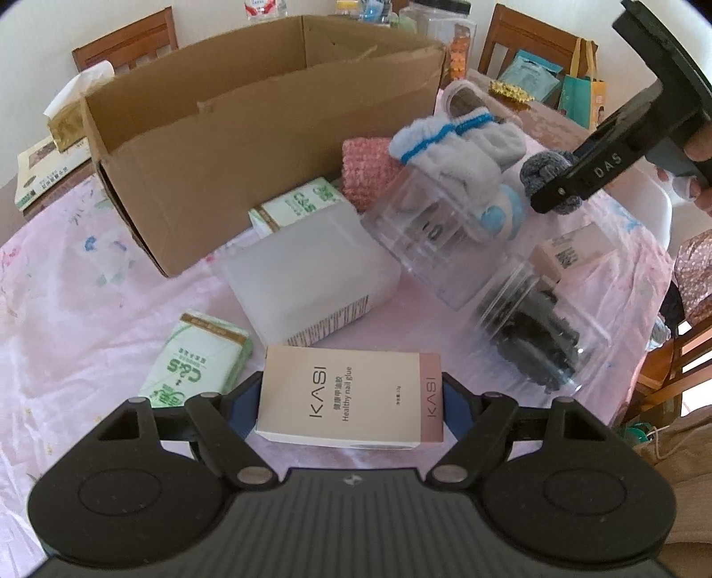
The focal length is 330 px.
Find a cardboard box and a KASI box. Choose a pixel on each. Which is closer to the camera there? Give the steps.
Cardboard box: at (249, 134), depth ≈ 17.4 cm
KASI box: at (351, 396), depth ≈ 12.5 cm
Comparison: 12.5 < 17.4
Answer: KASI box
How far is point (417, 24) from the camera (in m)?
0.343
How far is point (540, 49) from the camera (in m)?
0.688
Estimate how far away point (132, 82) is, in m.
0.232
